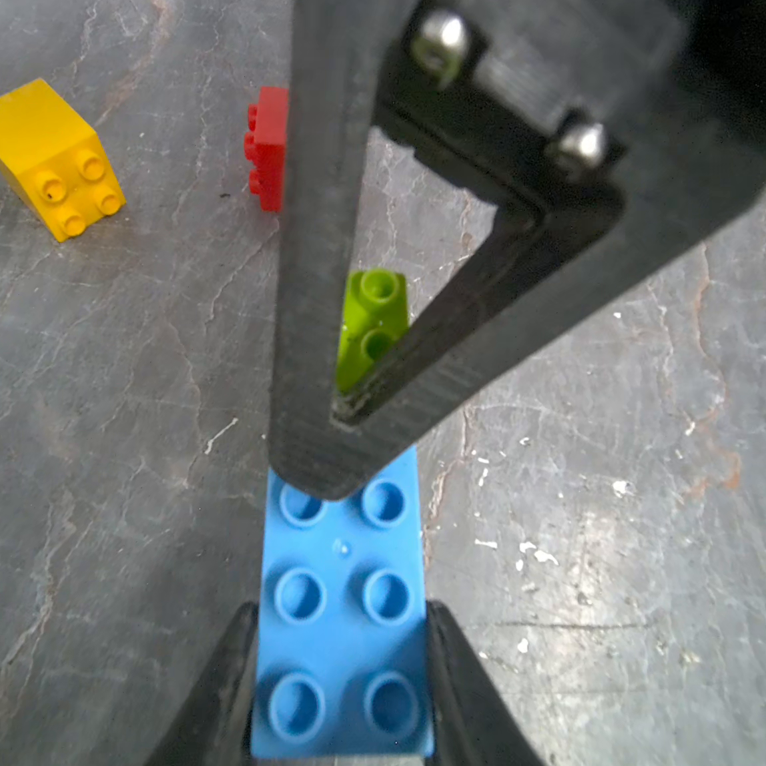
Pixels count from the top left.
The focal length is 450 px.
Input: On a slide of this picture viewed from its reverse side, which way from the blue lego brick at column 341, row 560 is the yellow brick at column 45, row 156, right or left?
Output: right
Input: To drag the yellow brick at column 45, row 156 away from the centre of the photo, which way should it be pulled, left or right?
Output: left
